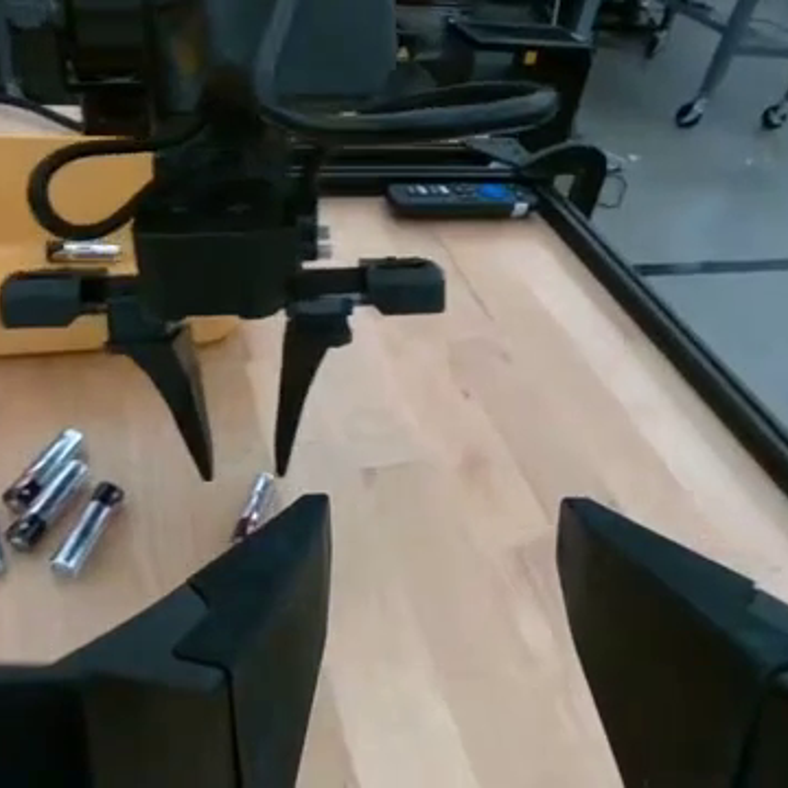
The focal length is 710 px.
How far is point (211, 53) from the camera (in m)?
0.212
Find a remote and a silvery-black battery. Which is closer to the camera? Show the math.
Remote: pixel (419, 200), depth ≈ 60.0 cm
Silvery-black battery: pixel (64, 449), depth ≈ 36.2 cm
Comparison: 36.2 < 60.0
Closer: silvery-black battery
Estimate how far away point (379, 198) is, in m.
0.630
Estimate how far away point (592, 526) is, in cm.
9.2
